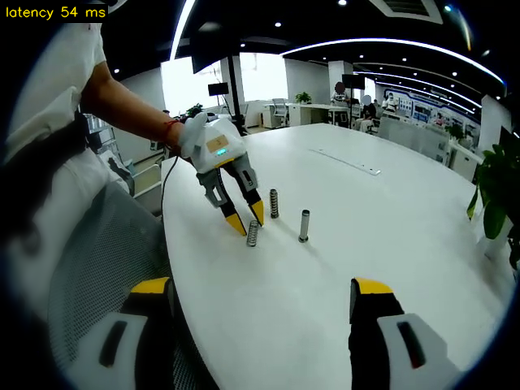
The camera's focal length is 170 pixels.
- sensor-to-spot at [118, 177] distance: 774 millimeters
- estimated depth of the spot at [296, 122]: 3797 millimeters
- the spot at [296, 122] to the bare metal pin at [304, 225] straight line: 4116 millimeters
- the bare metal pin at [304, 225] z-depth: 256 millimeters
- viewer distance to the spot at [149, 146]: 3560 millimeters
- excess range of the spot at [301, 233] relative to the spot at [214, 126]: 78 millimeters
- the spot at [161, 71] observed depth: 2789 millimeters
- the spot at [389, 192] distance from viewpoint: 363 millimeters
